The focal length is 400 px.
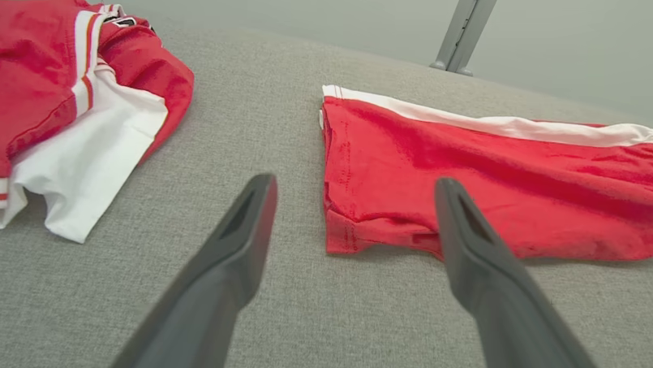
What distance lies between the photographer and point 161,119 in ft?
0.931

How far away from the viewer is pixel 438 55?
875mm

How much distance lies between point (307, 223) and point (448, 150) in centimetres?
12.8

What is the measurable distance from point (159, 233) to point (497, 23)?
2.742ft

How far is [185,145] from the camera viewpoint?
292 millimetres

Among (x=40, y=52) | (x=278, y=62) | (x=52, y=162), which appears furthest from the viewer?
(x=278, y=62)

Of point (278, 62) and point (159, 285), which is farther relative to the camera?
point (278, 62)

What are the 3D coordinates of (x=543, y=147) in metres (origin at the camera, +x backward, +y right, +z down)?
(-0.341, 0.193, -0.032)

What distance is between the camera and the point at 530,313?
0.067 m

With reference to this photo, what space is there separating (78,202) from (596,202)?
1.144ft

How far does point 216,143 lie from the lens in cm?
29.9

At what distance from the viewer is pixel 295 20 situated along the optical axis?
32.65 inches

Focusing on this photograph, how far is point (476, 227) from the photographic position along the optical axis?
0.289 ft

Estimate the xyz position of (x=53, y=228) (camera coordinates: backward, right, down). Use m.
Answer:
(-0.216, -0.147, 0.024)

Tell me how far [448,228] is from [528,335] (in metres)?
0.031

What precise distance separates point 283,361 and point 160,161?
158 mm

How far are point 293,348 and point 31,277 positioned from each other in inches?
5.53

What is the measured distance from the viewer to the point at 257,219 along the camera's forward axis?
0.089 metres

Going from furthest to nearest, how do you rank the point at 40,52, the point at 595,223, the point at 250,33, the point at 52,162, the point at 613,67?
1. the point at 613,67
2. the point at 250,33
3. the point at 595,223
4. the point at 40,52
5. the point at 52,162

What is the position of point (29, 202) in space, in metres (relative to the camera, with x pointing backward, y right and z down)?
(-0.234, -0.174, 0.011)

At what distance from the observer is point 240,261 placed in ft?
0.262

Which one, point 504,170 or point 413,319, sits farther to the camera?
point 504,170

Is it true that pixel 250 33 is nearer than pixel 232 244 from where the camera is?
No
